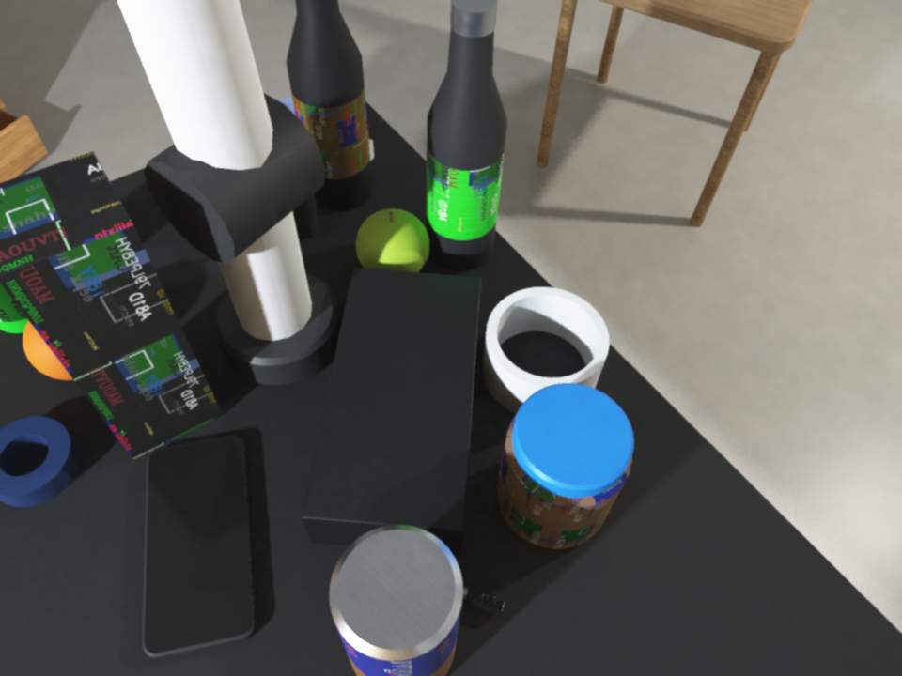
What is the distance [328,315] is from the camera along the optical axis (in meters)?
0.56

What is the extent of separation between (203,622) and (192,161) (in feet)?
0.92

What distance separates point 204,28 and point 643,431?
39.6cm

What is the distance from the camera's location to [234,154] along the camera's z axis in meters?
0.40

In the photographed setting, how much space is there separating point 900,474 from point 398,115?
1328mm

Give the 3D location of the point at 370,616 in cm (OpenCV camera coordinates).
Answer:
(-3.8, 13.3, 34.5)

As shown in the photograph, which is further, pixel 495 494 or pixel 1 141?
pixel 1 141

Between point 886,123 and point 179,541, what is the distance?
199.6 centimetres

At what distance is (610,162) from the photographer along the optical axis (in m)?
1.72

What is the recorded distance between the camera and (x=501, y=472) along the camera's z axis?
476mm

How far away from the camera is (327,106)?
57.3 cm

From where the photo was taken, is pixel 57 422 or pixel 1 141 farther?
pixel 1 141

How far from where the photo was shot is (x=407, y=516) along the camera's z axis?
0.45 metres

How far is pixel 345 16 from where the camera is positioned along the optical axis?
2046 mm

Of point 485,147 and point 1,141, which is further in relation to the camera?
point 1,141

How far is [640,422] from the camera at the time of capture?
1.802ft

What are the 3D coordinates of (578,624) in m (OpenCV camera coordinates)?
(0.082, 0.184, 0.462)
